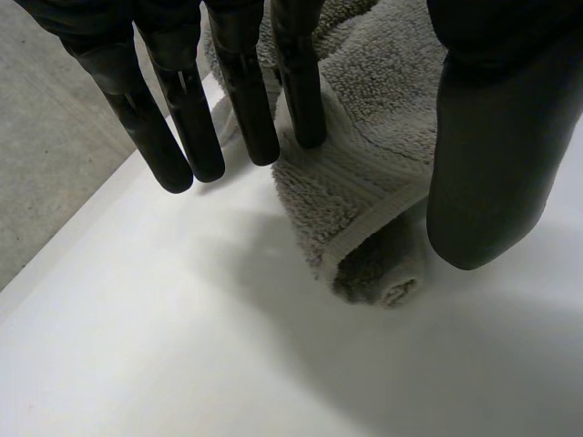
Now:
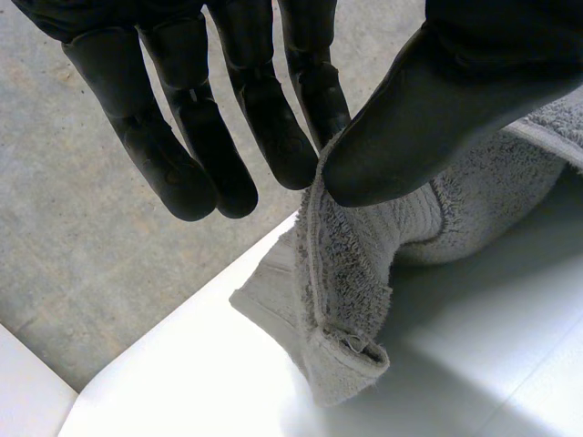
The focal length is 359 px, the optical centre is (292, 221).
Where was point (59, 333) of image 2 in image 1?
out of view
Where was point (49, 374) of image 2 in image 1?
out of view
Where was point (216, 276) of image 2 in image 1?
[1, 291]
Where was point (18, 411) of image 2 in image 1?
out of view
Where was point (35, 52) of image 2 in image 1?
out of view
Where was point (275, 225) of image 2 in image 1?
[73, 212]
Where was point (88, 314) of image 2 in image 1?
out of view
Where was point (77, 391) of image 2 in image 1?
out of view
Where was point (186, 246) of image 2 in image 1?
out of view
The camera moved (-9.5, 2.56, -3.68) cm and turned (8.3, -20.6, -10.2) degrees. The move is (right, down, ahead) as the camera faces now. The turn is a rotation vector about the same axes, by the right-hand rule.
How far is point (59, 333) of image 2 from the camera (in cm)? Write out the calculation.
Same point in image 1: out of view, so can't triangulate
Depth by eye ≈ 58.6 cm
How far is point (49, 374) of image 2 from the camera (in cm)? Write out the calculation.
Same point in image 1: out of view, so can't triangulate
Depth by eye ≈ 57.1 cm
